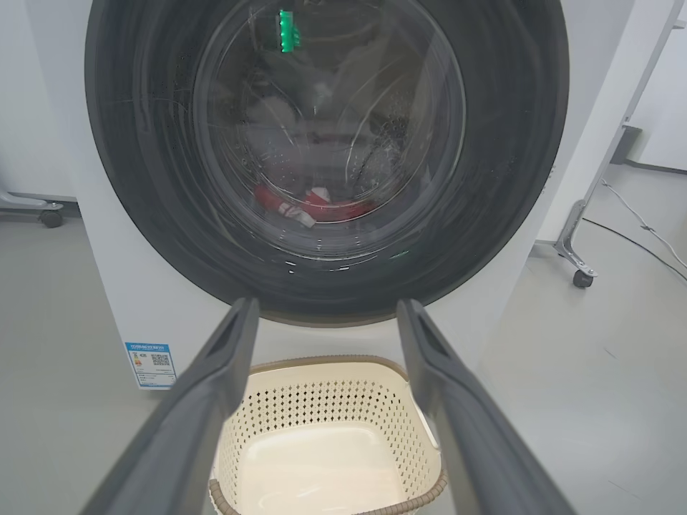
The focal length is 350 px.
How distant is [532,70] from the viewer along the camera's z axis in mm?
325

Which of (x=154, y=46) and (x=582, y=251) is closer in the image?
(x=154, y=46)

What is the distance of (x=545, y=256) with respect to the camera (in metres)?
1.24

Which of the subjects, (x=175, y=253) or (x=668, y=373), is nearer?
(x=175, y=253)

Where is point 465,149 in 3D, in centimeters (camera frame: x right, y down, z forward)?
(13.4, -11.9, 39.3)

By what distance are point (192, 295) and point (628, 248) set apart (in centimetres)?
165.1

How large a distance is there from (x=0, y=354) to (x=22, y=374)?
8.3 centimetres

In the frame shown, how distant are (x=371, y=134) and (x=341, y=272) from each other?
177 mm

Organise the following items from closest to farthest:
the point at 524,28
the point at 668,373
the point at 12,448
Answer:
the point at 524,28 < the point at 12,448 < the point at 668,373

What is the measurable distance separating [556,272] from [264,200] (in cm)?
105.8

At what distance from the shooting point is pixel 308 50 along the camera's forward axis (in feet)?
1.24

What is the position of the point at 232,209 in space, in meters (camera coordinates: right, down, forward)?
(-0.132, -0.056, 0.414)

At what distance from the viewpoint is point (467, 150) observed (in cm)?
39.1

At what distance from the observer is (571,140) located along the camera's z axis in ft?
1.30

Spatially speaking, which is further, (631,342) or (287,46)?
(631,342)

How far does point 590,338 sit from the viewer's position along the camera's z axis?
0.88 metres

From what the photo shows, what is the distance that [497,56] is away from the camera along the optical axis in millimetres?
329

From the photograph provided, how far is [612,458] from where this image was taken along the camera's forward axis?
22.91 inches

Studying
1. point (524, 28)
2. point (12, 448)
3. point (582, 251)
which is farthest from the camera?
point (582, 251)

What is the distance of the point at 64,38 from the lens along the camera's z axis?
0.997 ft

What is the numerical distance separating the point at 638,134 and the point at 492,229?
3.10 metres

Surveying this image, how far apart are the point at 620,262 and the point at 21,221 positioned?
6.641 feet

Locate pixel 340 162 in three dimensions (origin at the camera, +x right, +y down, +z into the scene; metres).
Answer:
(-0.005, -0.126, 0.469)
